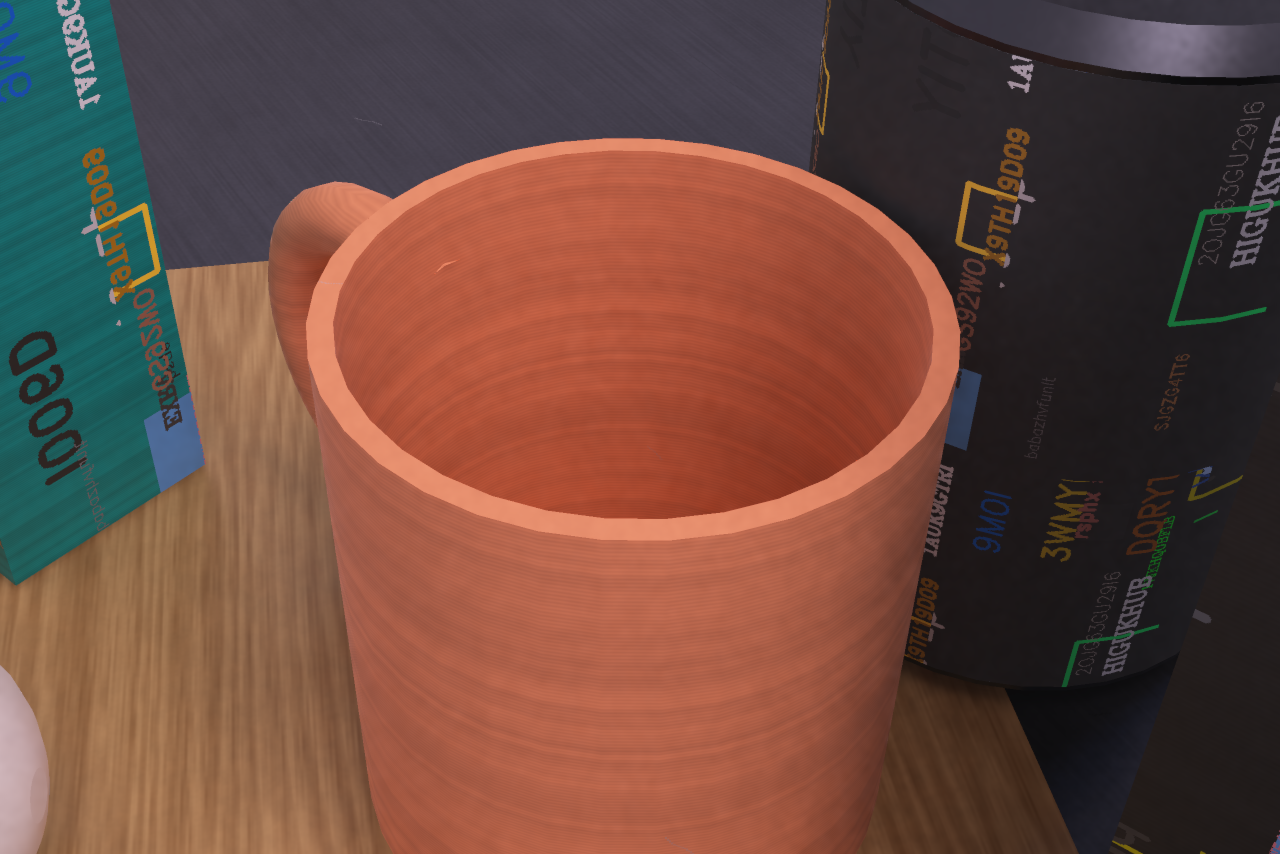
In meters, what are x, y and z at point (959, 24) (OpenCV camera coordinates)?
(0.036, -0.045, 0.185)

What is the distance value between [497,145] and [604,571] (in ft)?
0.706

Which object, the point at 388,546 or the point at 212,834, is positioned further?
the point at 212,834

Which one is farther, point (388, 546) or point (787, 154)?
point (787, 154)

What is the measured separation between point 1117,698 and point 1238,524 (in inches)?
4.74

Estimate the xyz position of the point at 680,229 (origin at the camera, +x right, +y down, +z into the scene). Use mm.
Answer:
(5, -26, 222)

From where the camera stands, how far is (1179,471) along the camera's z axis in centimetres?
21.8

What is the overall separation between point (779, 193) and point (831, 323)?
0.73 inches

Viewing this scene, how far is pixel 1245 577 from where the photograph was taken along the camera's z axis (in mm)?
139

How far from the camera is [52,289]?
0.241m

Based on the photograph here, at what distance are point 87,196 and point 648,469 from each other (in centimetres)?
9.1

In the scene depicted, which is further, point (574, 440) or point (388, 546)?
point (574, 440)

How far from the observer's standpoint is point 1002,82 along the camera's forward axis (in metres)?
0.185

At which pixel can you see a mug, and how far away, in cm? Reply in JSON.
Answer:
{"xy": [620, 403], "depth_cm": 24.3}

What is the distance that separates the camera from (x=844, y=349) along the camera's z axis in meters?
0.217

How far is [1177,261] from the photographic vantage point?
0.635ft

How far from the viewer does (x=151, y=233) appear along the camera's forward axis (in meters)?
0.251

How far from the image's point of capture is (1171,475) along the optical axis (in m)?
0.218
